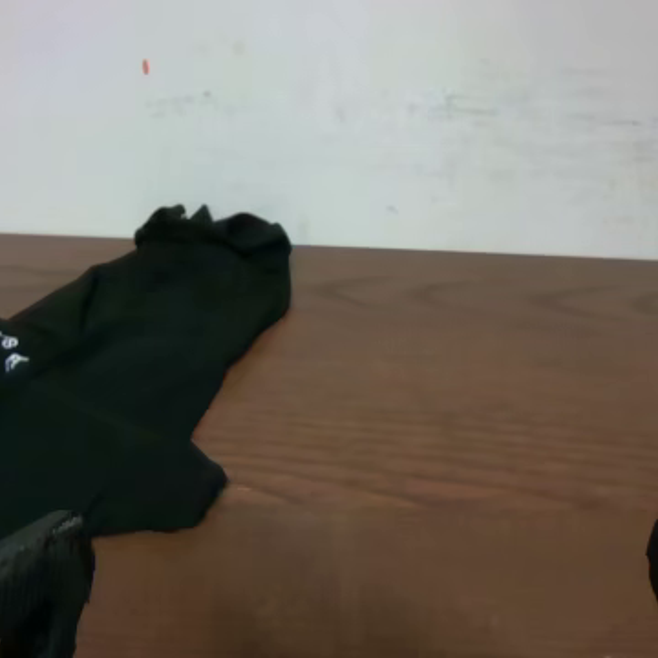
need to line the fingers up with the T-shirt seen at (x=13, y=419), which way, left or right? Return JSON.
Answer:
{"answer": "left"}
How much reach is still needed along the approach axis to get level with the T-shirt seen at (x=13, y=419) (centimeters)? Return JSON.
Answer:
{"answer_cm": 21.2}
